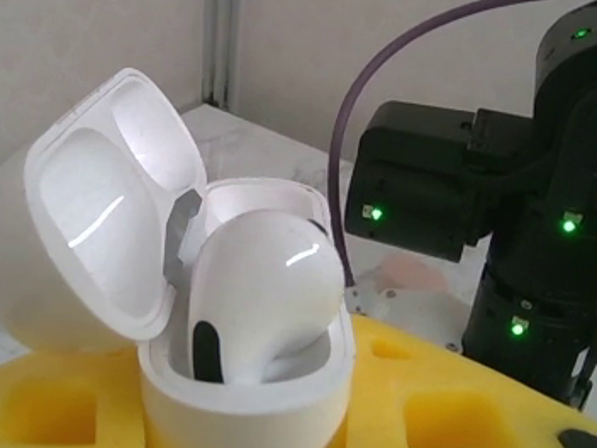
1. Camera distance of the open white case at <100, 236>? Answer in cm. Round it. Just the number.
6
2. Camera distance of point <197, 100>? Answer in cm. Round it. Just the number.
92
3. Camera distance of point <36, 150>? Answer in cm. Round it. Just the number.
6
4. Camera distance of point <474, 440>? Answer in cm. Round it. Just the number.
7
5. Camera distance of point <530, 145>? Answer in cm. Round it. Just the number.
28
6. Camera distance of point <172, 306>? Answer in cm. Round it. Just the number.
7
